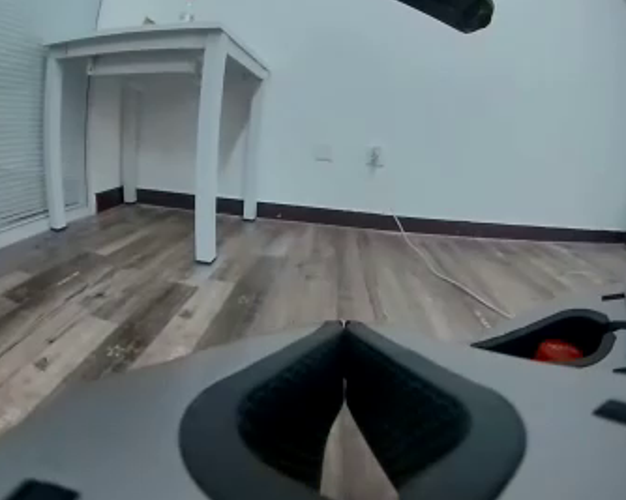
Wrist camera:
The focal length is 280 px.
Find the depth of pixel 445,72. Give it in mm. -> 1081 mm
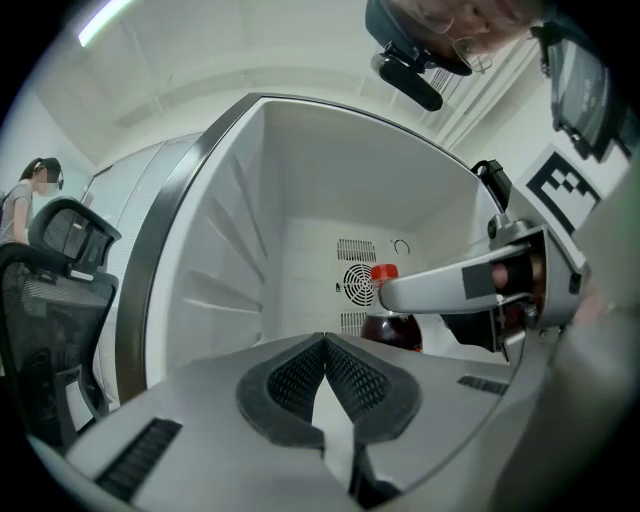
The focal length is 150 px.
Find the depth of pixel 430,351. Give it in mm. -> 254 mm
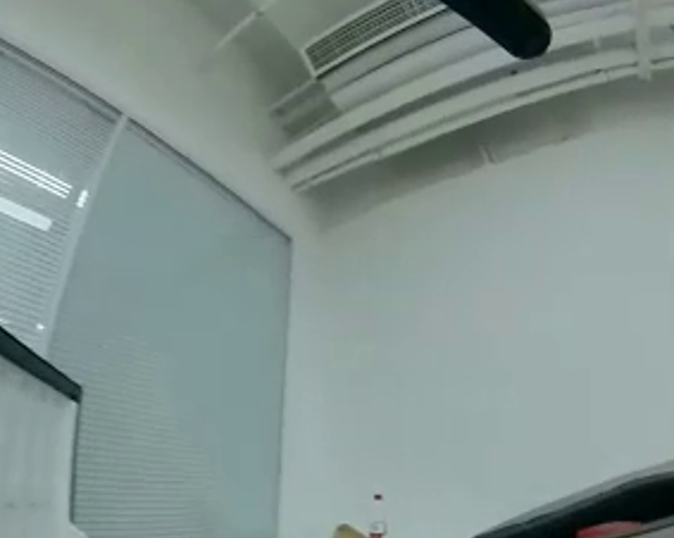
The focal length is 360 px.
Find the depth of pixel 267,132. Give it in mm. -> 2252 mm
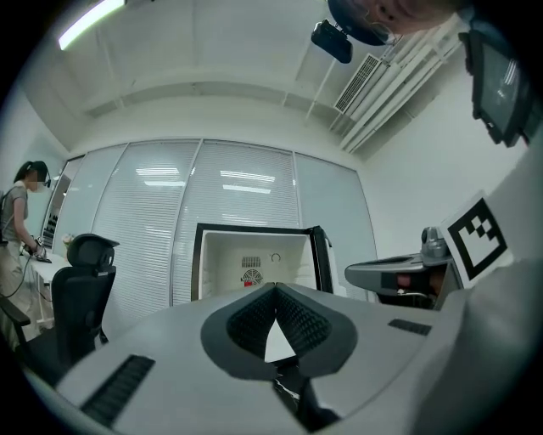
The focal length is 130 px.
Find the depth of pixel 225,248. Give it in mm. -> 545 mm
